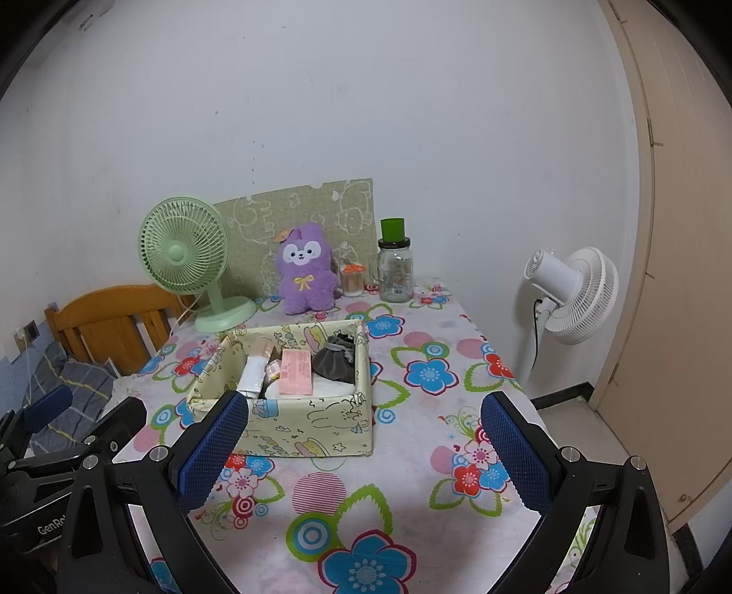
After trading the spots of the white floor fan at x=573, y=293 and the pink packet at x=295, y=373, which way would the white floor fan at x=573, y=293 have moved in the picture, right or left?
Left
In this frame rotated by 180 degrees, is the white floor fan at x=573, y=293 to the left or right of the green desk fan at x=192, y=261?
Left
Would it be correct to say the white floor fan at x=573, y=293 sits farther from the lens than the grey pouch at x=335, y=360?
Yes
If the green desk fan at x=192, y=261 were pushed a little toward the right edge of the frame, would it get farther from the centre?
No
